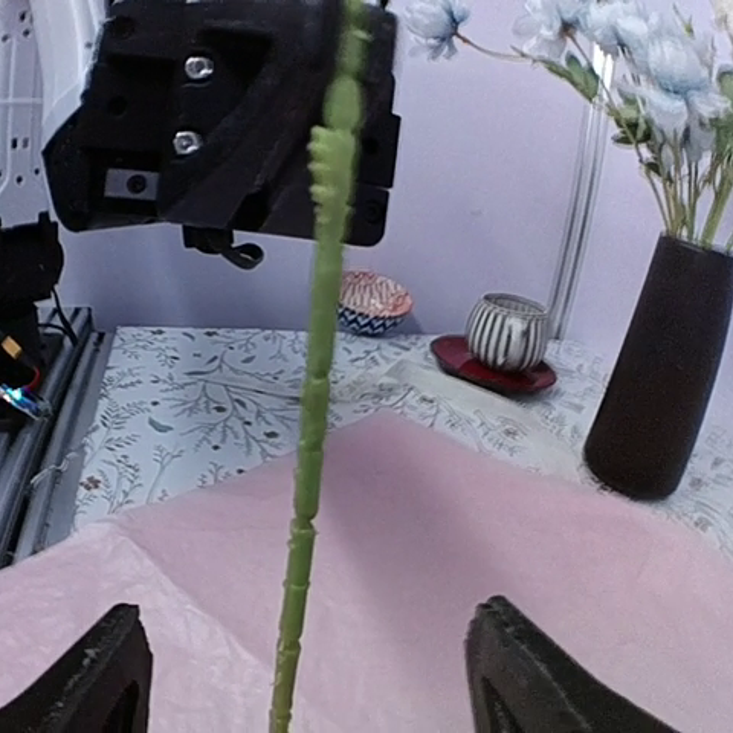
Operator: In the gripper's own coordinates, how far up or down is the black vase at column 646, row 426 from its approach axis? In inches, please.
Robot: Go 4.2 in down.
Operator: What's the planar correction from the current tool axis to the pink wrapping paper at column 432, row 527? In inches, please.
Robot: It's 3.3 in right and 5.7 in down.
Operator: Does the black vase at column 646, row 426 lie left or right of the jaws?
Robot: It's right for the black vase at column 646, row 426.
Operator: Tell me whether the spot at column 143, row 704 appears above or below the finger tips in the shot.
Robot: In the shot, the spot at column 143, row 704 is below the finger tips.
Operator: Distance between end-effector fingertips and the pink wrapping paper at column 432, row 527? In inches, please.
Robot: Approximately 9.8 in.
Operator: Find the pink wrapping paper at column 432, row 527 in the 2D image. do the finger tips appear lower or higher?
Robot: The finger tips are lower in the 2D image.
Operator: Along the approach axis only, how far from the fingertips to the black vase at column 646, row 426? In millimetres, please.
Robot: Roughly 230 mm.
